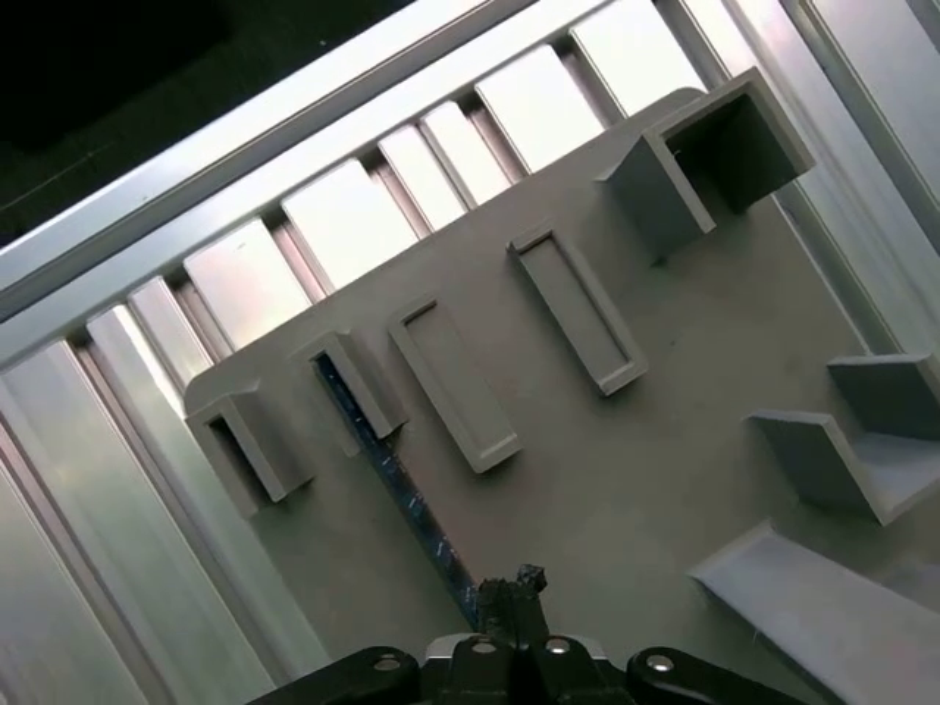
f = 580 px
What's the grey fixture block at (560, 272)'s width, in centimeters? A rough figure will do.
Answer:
2 centimeters
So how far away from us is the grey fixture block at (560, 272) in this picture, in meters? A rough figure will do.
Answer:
0.19 meters
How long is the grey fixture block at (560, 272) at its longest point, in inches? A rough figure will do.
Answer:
2 inches
